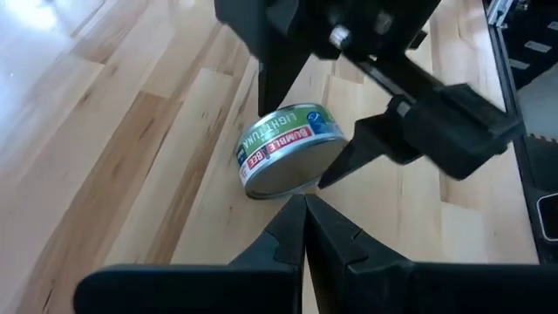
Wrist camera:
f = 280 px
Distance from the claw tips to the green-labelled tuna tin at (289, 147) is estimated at 72 millimeters.
